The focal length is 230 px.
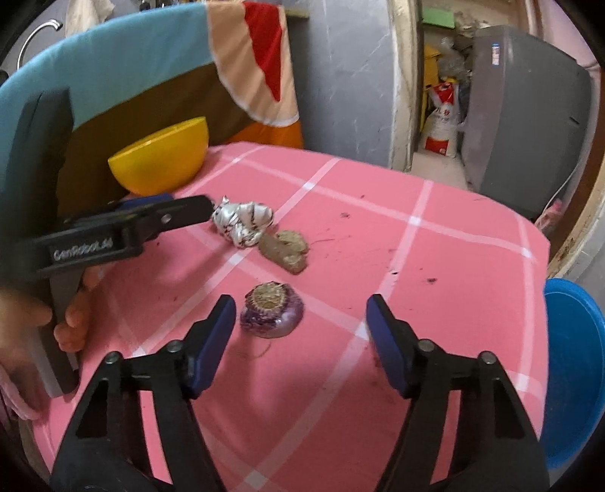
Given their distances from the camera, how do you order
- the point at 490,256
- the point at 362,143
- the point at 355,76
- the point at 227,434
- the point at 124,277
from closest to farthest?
the point at 227,434, the point at 490,256, the point at 124,277, the point at 355,76, the point at 362,143

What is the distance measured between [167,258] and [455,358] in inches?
8.09

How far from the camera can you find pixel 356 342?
117mm

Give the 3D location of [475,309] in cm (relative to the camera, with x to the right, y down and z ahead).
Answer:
(10.9, 4.2, 10.8)

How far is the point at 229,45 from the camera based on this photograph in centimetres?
26.8

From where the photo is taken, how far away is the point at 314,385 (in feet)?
0.335

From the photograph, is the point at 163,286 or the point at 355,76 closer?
the point at 163,286

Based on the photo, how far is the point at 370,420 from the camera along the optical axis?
8.3 cm

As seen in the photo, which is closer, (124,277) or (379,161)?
(124,277)

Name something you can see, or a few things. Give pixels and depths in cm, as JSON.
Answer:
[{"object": "crumpled wrapper", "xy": [242, 221], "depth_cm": 16.9}]

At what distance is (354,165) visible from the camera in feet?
0.794

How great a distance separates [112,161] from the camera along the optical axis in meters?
0.185

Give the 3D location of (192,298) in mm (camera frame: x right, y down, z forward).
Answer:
(-74, 41, 148)

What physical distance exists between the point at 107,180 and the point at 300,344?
31.8 cm

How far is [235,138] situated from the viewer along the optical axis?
39.6 centimetres

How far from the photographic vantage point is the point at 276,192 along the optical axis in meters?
0.221

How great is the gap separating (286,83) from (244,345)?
47.4 centimetres

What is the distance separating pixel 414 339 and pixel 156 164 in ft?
0.851
